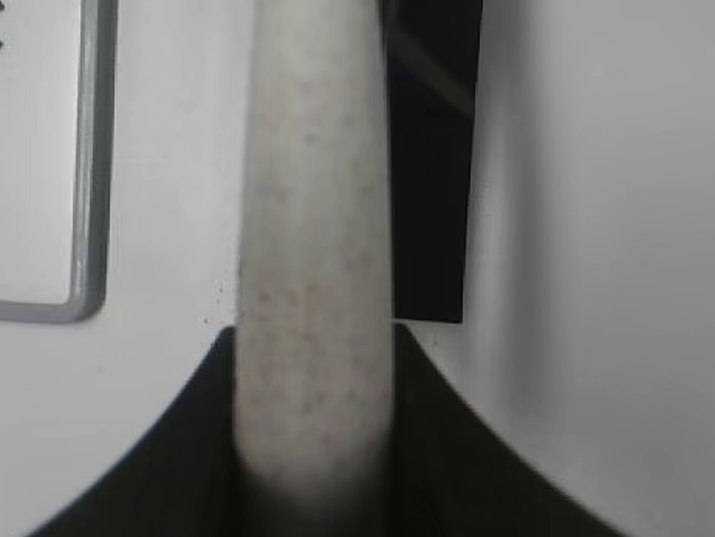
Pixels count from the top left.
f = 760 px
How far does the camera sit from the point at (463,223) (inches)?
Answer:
11.1 inches
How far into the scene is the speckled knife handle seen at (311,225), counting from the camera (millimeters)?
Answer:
74 millimeters
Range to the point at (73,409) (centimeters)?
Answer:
30.2 centimeters
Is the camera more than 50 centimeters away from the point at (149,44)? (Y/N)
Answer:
N
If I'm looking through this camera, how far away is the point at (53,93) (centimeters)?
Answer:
28.6 centimeters
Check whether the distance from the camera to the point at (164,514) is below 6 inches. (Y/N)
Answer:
Y
